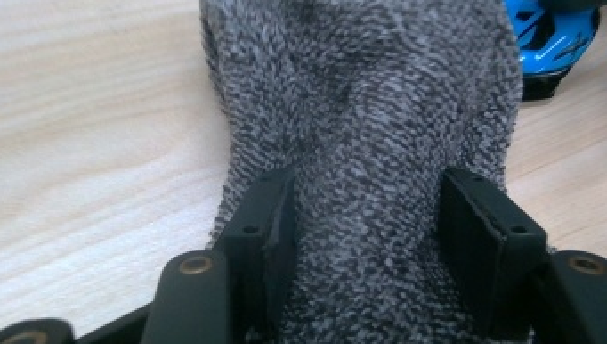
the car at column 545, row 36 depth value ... 13.4 cm.
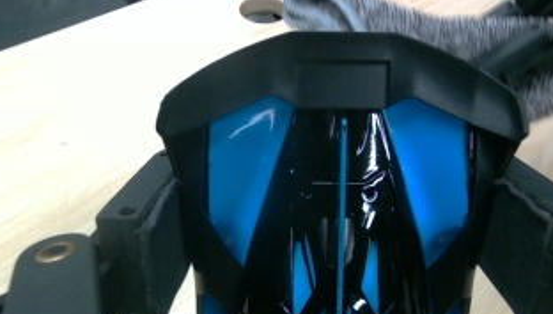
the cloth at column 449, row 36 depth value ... 16.1 cm.
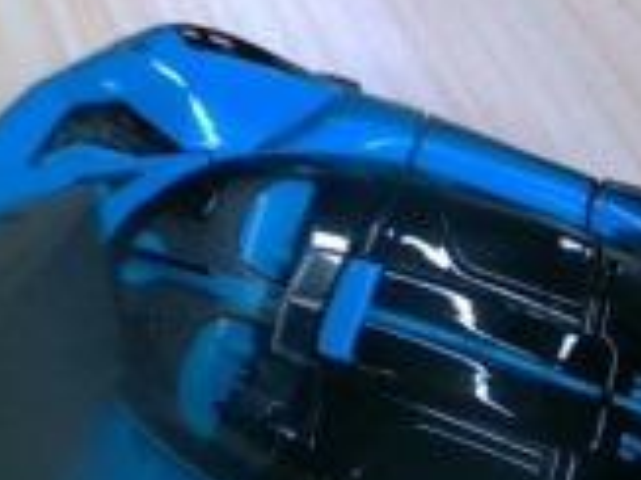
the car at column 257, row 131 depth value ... 11.4 cm.
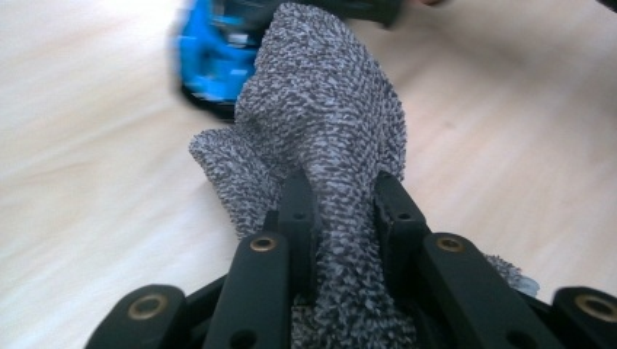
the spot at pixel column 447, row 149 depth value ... 19.0 cm.
